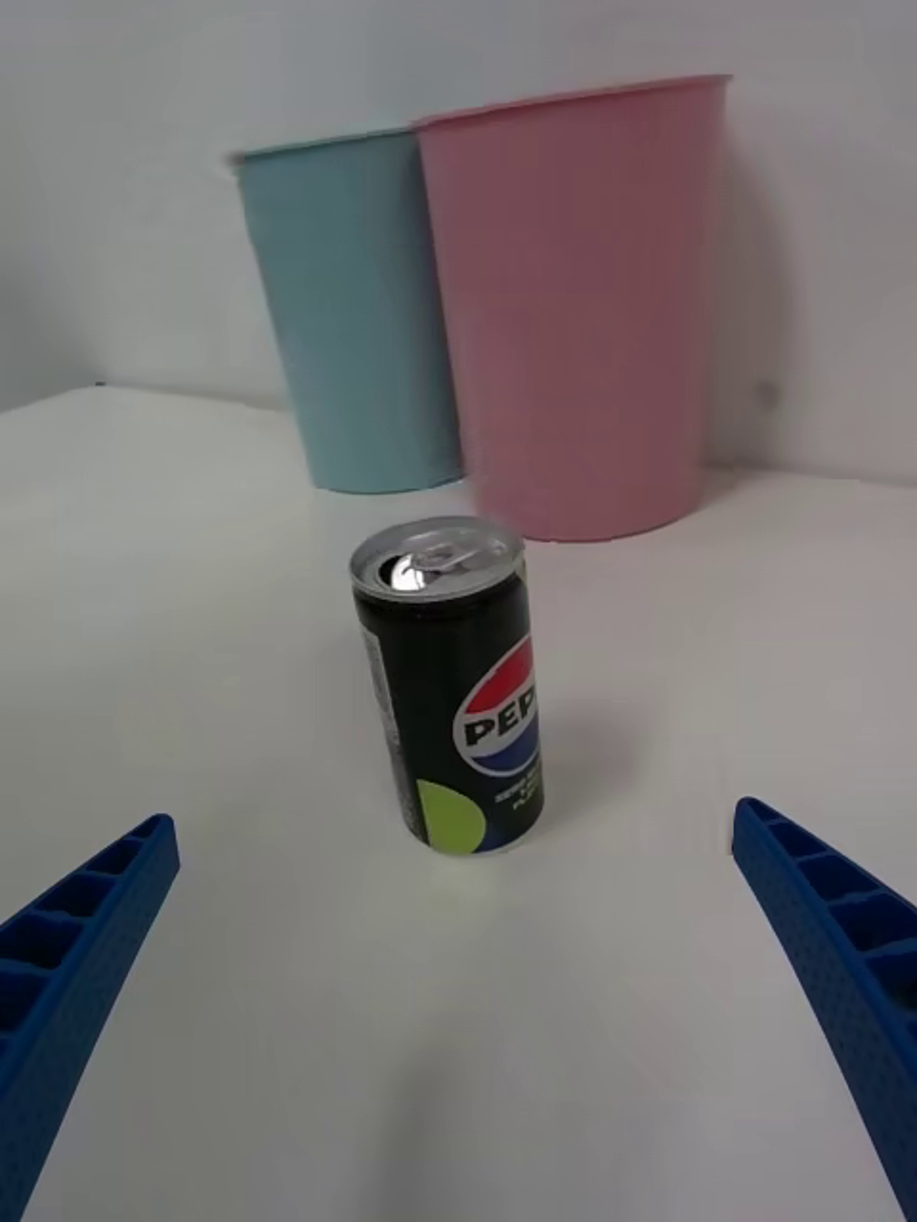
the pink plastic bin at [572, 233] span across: 14.3 cm
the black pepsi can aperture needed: 4.8 cm
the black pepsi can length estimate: 11.1 cm
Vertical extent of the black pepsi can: 10.1 cm
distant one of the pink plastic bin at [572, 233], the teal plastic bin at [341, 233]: the teal plastic bin
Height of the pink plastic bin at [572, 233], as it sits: 21.5 cm
